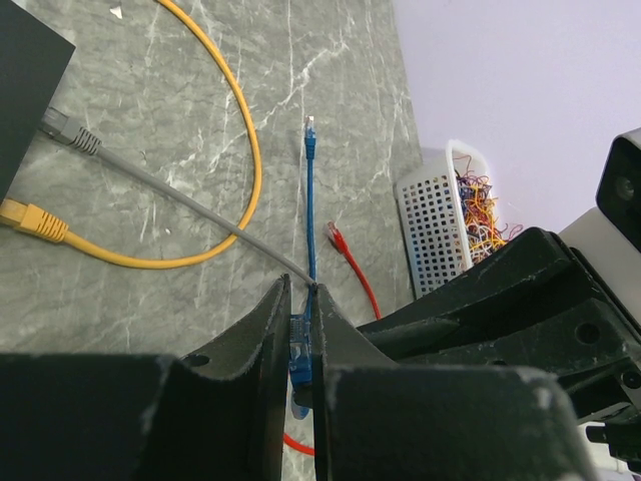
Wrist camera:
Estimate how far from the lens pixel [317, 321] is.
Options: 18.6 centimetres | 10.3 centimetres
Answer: 10.3 centimetres
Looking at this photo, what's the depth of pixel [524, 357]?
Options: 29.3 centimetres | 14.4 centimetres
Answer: 14.4 centimetres
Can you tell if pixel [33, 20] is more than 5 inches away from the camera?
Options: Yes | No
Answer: Yes
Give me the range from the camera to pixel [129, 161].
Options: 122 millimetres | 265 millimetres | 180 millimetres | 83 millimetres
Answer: 265 millimetres
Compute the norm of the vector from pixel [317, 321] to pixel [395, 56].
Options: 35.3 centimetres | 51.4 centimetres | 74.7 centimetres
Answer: 74.7 centimetres
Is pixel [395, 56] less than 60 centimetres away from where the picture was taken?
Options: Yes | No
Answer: No
